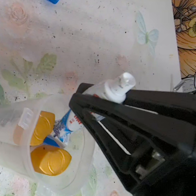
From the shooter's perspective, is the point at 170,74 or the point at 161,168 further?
the point at 170,74

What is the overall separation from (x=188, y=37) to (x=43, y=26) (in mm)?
592

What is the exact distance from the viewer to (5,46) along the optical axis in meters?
0.314

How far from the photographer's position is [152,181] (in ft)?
0.576

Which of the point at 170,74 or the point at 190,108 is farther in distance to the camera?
the point at 170,74

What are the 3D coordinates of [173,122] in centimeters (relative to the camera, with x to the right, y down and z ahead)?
(4.2, 1.4, 17.1)

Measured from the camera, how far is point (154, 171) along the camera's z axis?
17.1cm

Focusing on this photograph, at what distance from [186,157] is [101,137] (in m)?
0.056

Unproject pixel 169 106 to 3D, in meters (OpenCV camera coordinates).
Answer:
(0.046, 0.005, 0.195)

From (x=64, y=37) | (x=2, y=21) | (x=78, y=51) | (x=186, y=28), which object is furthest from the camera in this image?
(x=186, y=28)

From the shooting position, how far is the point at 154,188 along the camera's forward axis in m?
0.181

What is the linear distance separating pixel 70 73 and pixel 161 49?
1.220ft

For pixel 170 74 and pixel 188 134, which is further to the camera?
pixel 170 74

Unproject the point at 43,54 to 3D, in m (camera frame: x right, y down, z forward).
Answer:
(-0.088, -0.069, 0.377)

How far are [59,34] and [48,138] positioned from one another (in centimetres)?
24.9

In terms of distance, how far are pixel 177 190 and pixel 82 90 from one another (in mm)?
91

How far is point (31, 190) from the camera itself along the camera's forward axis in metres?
0.328

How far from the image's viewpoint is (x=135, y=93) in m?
0.201

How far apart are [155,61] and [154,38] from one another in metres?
0.061

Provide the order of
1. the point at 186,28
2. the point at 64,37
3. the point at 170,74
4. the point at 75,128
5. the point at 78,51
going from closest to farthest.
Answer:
1. the point at 75,128
2. the point at 64,37
3. the point at 78,51
4. the point at 170,74
5. the point at 186,28

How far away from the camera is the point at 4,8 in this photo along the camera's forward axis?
32.0cm

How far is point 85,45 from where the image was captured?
46.9cm

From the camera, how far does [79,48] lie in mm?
454
